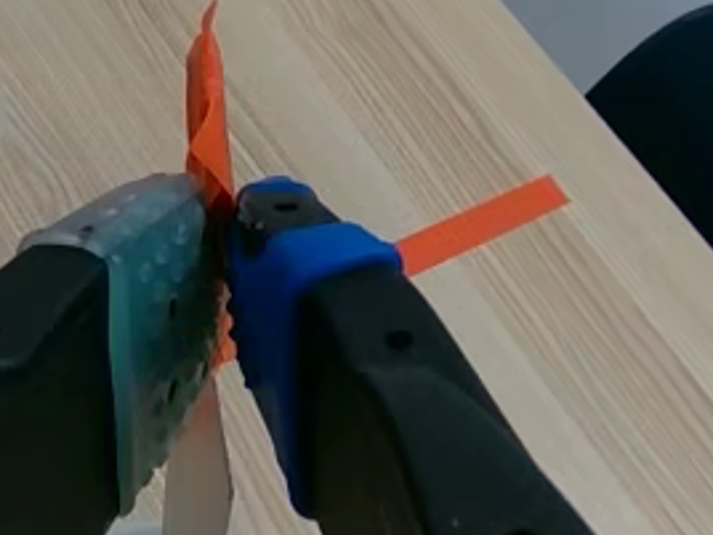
[INFO] the spot at <105, 288> observed depth: 102 mm.
[INFO] the spot at <525, 115> range from camera: 597 mm.
[INFO] range the spot at <288, 67> to the spot at <560, 477>: 251 mm.
[INFO] the spot at <560, 477> camera depth: 484 mm.
[INFO] the spot at <623, 169> depth estimate: 601 mm.
